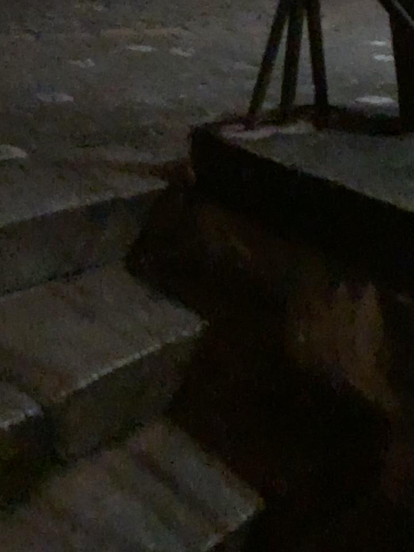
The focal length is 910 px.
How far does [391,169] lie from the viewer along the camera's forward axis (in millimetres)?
1859

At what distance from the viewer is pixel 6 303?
182 centimetres

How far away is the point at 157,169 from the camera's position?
2.09m

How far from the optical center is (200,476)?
64.9 inches

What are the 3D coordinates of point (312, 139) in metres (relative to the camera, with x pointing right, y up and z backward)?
(0.24, 0.30, -2.02)

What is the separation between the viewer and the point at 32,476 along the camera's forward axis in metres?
1.54

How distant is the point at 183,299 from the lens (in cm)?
194

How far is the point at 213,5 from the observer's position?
13.7 ft

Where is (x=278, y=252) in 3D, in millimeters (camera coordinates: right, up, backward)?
(154, 53, -1971)

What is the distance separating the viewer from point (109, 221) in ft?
6.42

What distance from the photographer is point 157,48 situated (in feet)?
10.9
